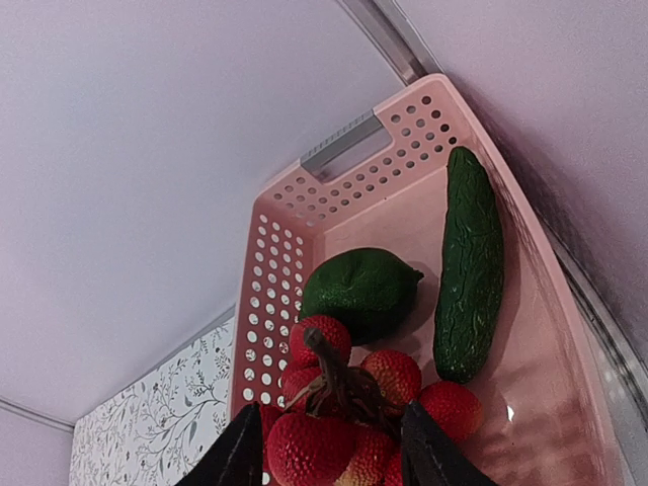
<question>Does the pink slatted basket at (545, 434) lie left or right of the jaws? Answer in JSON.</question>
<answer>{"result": "right"}</answer>
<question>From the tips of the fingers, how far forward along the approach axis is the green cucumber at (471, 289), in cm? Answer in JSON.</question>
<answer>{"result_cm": 9.5}</answer>
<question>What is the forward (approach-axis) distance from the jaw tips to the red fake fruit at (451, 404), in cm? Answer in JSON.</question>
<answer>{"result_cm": 3.7}</answer>
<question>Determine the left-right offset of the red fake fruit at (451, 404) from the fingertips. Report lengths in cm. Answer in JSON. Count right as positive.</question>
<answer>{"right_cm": 6.0}</answer>
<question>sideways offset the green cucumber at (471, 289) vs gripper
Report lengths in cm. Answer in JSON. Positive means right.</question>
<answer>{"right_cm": 8.3}</answer>
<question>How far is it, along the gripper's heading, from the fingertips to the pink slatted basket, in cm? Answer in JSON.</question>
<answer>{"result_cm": 2.1}</answer>
